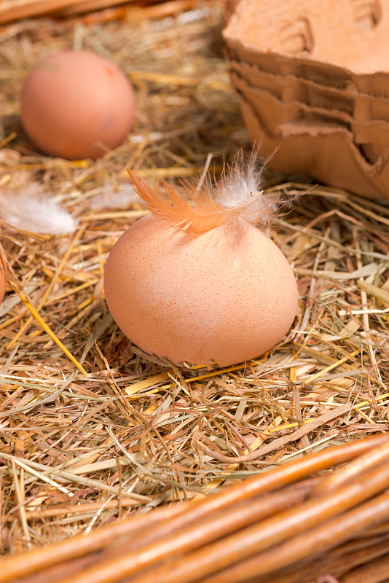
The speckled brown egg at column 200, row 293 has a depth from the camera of 24 cm.
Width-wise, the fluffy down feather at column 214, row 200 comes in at 2 cm.
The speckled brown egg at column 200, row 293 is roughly 4 cm across.
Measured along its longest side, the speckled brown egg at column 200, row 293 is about 5 cm.
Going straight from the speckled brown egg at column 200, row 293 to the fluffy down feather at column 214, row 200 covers 3 cm.
